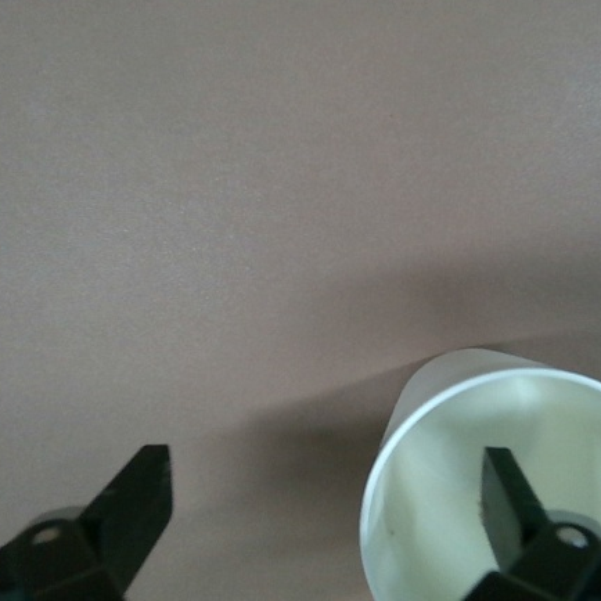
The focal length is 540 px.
lateral correction for the white cup at (597, 459) (cm) = 8.7 to the right
the white cup at (597, 459) offset from the fingertips along pointing direction (cm) = 1.0
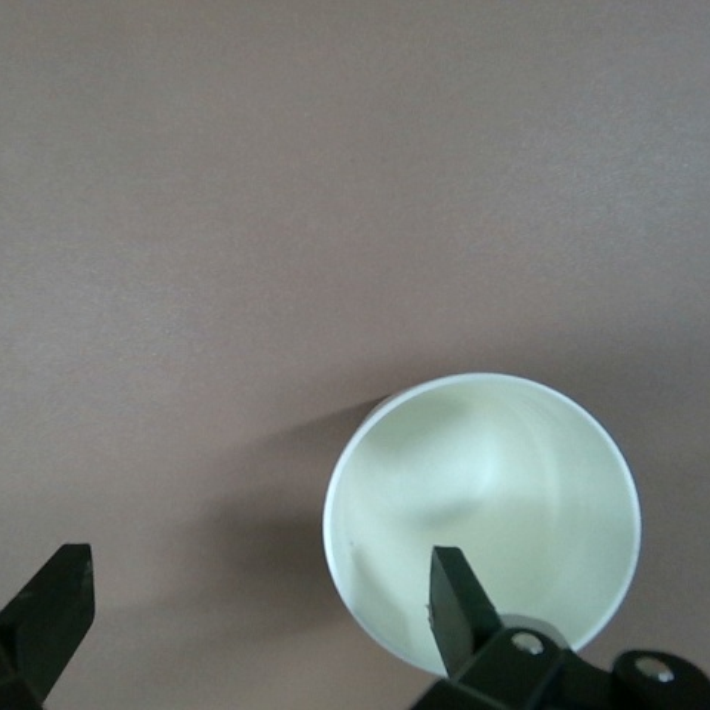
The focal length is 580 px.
lateral correction for the white cup at (491, 466) (cm) = 8.4 to the right
the white cup at (491, 466) offset from the fingertips along pointing direction (cm) = 5.5
